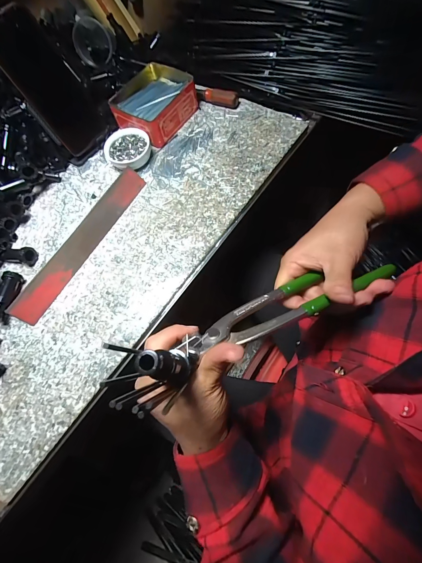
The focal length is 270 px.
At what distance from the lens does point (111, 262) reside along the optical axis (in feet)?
1.227

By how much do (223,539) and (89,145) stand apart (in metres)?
0.531

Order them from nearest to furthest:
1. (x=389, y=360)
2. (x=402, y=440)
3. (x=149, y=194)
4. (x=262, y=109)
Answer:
1. (x=402, y=440)
2. (x=389, y=360)
3. (x=149, y=194)
4. (x=262, y=109)

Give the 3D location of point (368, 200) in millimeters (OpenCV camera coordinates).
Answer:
(153, -78, 259)

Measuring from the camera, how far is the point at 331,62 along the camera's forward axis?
1.378 feet

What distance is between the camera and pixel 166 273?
359 mm

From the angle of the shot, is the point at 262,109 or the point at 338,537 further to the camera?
the point at 262,109

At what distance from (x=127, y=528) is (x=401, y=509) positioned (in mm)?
1085

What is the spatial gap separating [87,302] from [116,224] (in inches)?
4.84

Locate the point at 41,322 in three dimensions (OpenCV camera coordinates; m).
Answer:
(-0.223, 0.054, 0.351)

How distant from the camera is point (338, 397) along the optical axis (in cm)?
22.6

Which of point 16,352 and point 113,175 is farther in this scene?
point 113,175

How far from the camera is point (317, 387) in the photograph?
0.800 feet

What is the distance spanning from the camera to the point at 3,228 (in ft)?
1.304

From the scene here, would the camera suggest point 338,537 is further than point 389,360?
No

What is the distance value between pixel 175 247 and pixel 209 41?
0.389 m

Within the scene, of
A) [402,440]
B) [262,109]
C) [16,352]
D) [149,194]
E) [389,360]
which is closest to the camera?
[402,440]

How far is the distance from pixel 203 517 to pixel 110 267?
29.3 cm

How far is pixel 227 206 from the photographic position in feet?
1.281

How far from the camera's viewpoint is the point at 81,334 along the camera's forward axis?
338mm

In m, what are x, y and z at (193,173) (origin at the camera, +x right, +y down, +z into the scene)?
(-0.028, -0.169, 0.419)

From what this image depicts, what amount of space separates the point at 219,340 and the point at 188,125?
0.410m

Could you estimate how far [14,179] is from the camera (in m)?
0.408
